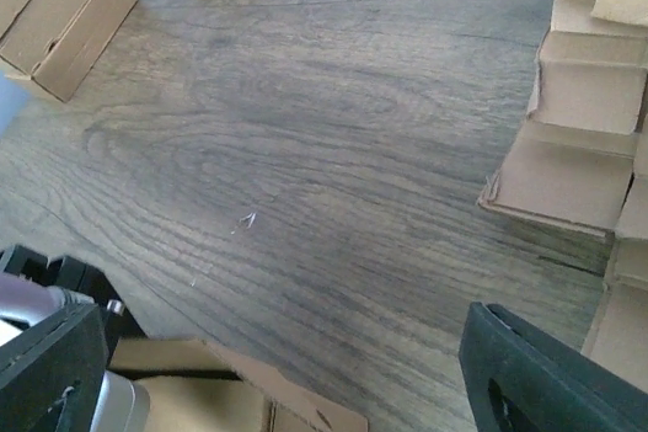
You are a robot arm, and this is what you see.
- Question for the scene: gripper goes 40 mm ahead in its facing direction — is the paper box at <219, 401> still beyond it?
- yes
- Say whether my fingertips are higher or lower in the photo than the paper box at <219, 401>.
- higher
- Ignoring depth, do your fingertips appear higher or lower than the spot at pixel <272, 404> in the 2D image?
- higher
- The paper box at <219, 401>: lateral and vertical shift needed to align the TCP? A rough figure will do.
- 24 mm to the left, 92 mm down
